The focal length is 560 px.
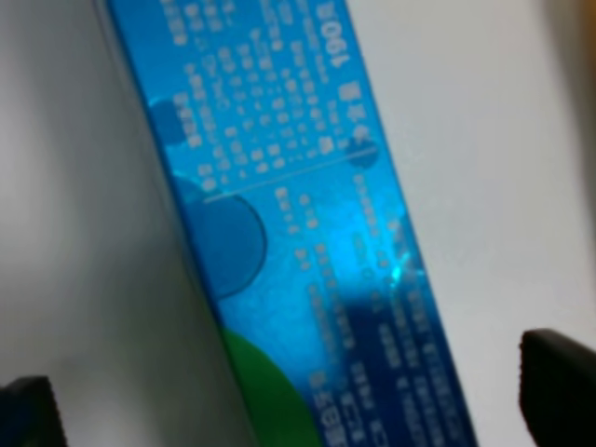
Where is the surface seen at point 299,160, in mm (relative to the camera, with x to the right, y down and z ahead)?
(-1, -12, 103)

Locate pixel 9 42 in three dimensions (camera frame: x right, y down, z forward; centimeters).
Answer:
(-7.4, -4.7, 14.4)

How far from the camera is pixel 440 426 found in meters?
0.110

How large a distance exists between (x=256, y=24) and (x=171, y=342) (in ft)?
0.300

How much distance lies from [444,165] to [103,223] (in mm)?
103

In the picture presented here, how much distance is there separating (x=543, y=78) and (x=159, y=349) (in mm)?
149

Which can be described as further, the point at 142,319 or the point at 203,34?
the point at 142,319

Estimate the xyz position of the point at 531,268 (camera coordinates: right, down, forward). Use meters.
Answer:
(0.075, 0.014, 0.188)

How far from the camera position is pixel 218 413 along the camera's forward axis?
0.523 ft

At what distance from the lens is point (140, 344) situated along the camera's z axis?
15.4 centimetres

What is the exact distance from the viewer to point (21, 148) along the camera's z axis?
0.476 feet

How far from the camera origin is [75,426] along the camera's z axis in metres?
0.149

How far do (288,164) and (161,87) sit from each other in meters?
0.025

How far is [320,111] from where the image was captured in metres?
0.104

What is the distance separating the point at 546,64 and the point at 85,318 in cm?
16.3

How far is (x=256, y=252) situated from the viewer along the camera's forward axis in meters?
0.101

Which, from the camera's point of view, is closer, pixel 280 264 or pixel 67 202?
pixel 280 264

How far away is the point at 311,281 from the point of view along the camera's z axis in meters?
0.103

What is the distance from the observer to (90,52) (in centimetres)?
15.0

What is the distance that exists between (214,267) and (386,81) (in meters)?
0.099

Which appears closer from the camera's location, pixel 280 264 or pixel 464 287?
pixel 280 264
